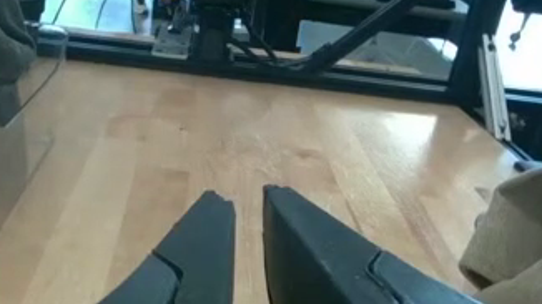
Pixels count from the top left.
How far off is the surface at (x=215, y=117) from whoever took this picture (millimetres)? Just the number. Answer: 613
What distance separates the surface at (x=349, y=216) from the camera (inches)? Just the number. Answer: 18.7
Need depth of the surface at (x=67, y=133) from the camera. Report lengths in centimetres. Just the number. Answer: 51.4
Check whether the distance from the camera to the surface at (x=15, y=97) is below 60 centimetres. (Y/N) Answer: Y
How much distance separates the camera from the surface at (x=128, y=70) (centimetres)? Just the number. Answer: 70.6
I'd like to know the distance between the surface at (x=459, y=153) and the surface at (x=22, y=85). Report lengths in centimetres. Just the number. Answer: 47.2
